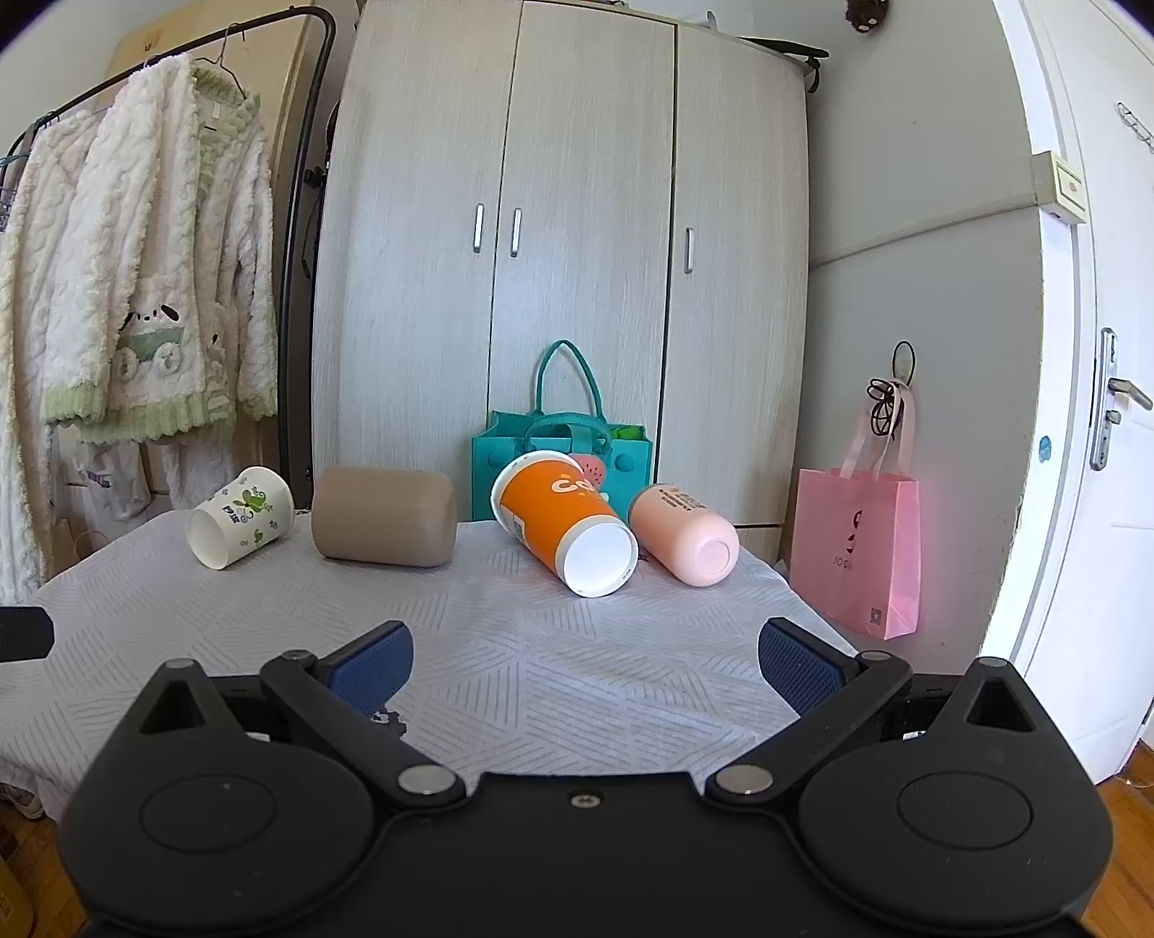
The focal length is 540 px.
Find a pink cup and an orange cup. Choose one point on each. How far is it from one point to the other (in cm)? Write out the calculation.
Pink cup: pixel (686, 534), depth ≈ 39.5 cm
Orange cup: pixel (563, 522), depth ≈ 37.8 cm
Difference across the image ≈ 9.1 cm
Depth difference = 39.5 - 37.8 = 1.7 cm
Distance = √(difference across the image² + depth difference²) = √(9.1² + 1.7²) = 9.3 cm
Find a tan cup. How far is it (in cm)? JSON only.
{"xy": [385, 516], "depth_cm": 37.2}
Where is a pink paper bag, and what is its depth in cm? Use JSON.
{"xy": [857, 548], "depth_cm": 83.2}
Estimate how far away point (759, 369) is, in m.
1.109
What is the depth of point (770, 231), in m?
1.030
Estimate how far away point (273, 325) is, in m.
0.855
